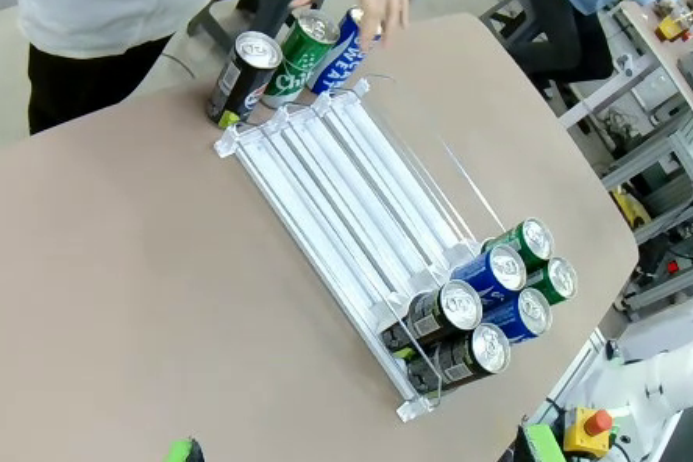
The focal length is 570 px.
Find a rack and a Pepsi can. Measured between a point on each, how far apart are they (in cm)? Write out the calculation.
Rack: pixel (361, 205), depth ≈ 68.4 cm
Pepsi can: pixel (497, 272), depth ≈ 55.7 cm
Gap across the image ≈ 15.4 cm
Depth gap = 68.4 - 55.7 = 12.7 cm
Distance = √(gap across the image² + depth gap²) = √(15.4² + 12.7²) = 20.0 cm
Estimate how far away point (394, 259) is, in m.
0.676
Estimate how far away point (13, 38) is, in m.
1.465
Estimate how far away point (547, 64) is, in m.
2.302
